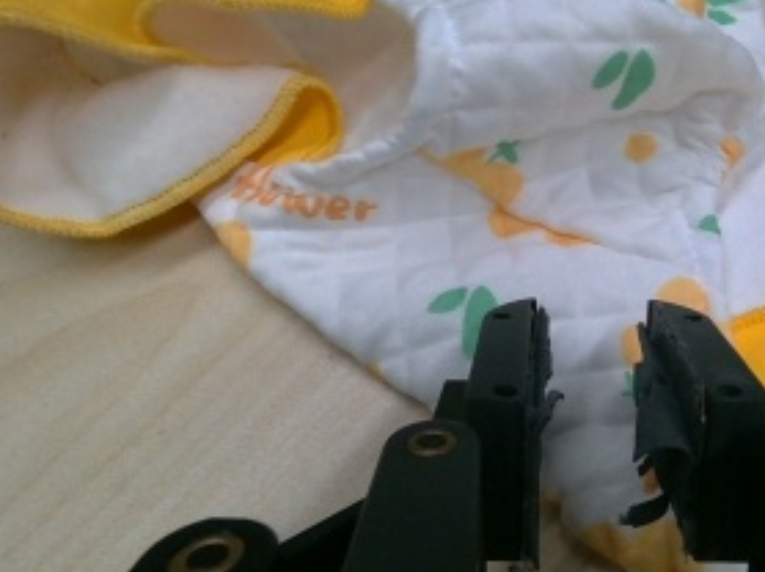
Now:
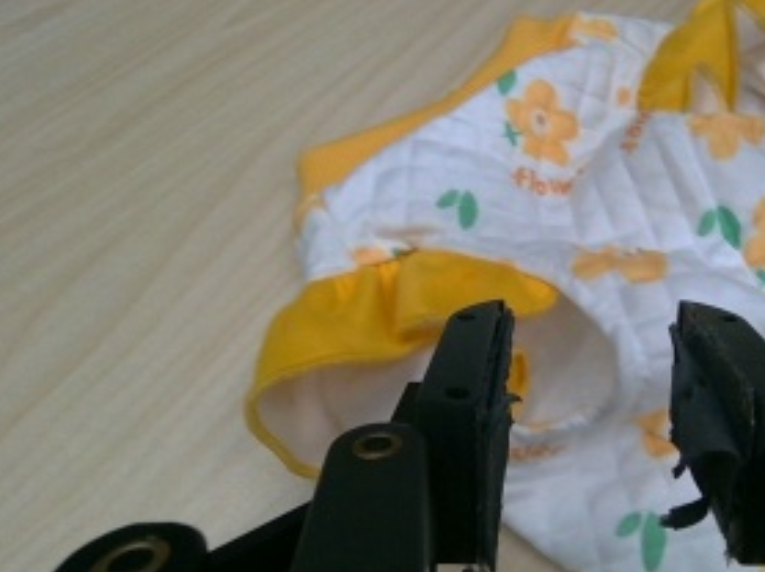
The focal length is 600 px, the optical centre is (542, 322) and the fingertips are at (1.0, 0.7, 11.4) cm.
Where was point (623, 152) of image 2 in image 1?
out of view
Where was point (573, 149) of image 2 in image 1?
out of view
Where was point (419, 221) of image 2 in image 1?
out of view
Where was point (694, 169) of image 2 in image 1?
out of view
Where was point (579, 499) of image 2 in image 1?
[389, 273]
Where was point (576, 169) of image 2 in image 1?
out of view
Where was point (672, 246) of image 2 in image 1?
out of view
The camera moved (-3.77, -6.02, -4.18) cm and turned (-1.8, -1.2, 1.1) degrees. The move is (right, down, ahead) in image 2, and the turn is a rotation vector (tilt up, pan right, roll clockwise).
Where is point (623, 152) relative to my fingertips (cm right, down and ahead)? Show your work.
In image 1: out of view, so can't triangulate
Depth ≈ 18.5 cm
Right of the camera = (x − centre x) × depth ÷ focal length = (623 − 542) × 18.5 ÷ 600 = 2.5 cm
Down from the camera = (y − centre y) × depth ÷ focal length = (152 − 322) × 18.5 ÷ 600 = -5.2 cm
Offset = (right, down, depth) − fingertips = (2.5, -5.2, 18.5) − (1.0, 0.7, 11.4) = (1.5, -5.9, 7.1) cm
Between the fingers? no
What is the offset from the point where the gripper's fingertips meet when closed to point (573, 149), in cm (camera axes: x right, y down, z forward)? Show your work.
In image 1: out of view, so can't triangulate
Depth ≈ 20.7 cm
Right of the camera = (x − centre x) × depth ÷ focal length = (573 − 542) × 20.7 ÷ 600 = 1.1 cm
Down from the camera = (y − centre y) × depth ÷ focal length = (149 − 322) × 20.7 ÷ 600 = -6.0 cm
Offset = (right, down, depth) − fingertips = (1.1, -6.0, 20.7) − (1.0, 0.7, 11.4) = (0.1, -6.7, 9.3) cm
Between the fingers? no
